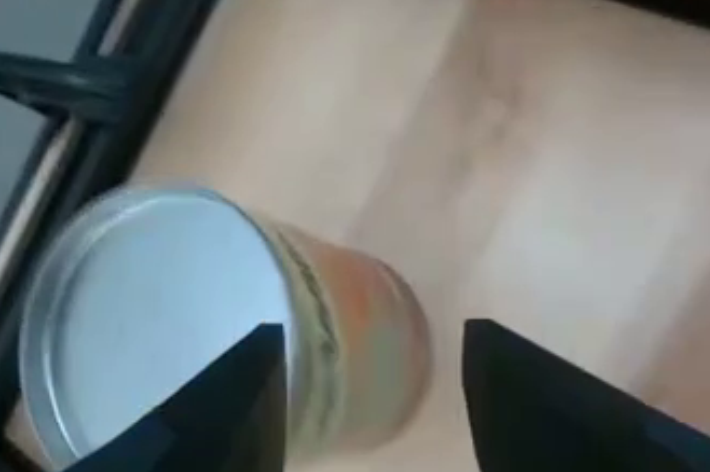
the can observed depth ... 15.6 cm
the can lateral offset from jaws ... 4.1 cm to the left
